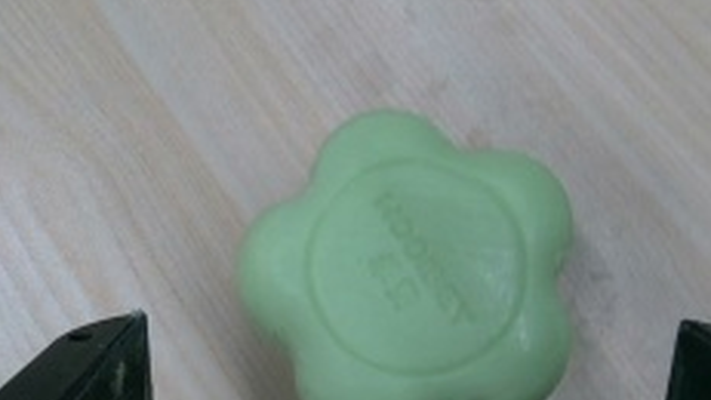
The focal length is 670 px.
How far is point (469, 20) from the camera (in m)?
0.163
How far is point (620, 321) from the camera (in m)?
0.153
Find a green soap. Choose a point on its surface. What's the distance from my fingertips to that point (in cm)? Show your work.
Where the fingertips would meet: pixel (393, 340), depth ≈ 11.2 cm
Green soap: pixel (398, 266), depth ≈ 11.9 cm
Ahead = object depth - fingertip depth = 11.9 - 11.2 = 0.7 cm
Right of the fingertips ≈ 0.1 cm
Down from the fingertips ≈ -1.3 cm
Distance = √(ahead² + right² + down²) = √(0.7² + 0.1² + (-1.3)²) = 1.5 cm
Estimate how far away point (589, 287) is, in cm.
15.4
